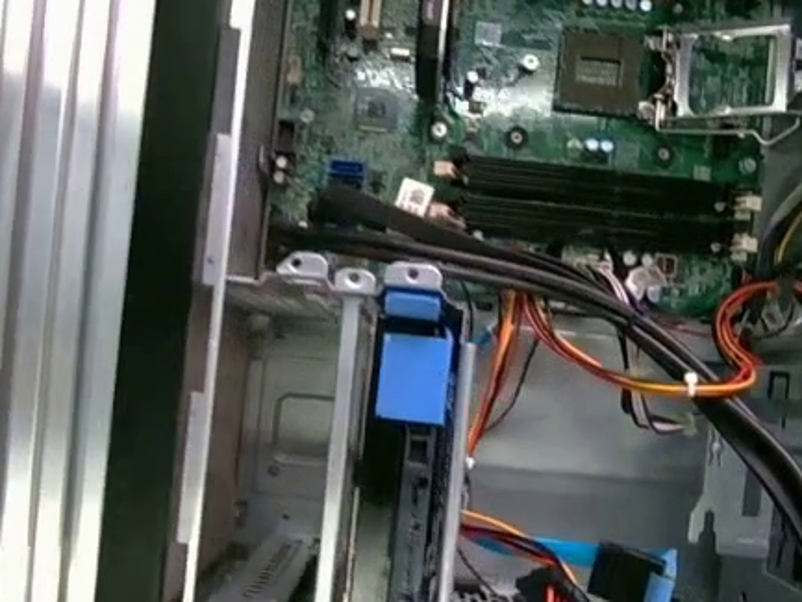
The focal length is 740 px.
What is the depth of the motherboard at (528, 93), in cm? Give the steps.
Actual size ≈ 23.8 cm
Edges: (284, 62), (762, 123)
Size in the image = √((762 − 284)² + (123 − 62)²) = 482 px
Depth = focal length × actual size ÷ size in the image = 740 × 23.8 ÷ 482 = 36.5 cm
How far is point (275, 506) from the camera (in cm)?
37.6
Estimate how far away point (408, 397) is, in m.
0.225
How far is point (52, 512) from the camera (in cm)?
38.1
